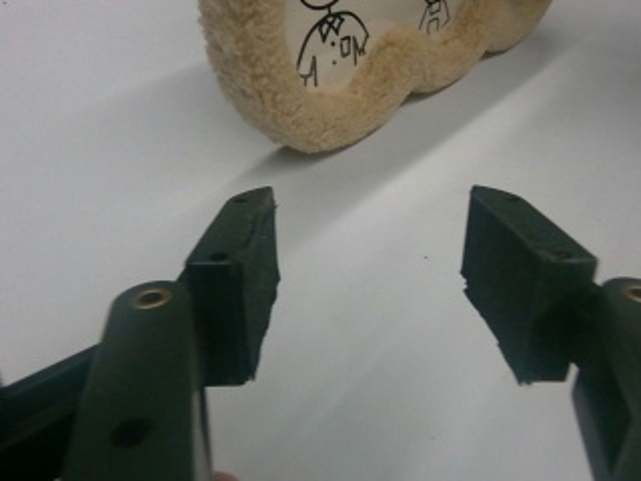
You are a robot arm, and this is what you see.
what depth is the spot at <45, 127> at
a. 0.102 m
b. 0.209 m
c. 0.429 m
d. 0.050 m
b.
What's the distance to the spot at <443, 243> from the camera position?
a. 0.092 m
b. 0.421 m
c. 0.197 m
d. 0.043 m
c.
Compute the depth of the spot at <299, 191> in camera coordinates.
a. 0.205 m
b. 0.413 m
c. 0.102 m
a.
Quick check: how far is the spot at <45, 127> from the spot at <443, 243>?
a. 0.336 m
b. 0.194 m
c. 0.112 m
b.
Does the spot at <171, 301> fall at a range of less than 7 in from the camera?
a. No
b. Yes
b.
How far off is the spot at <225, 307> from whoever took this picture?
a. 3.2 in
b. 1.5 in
a.
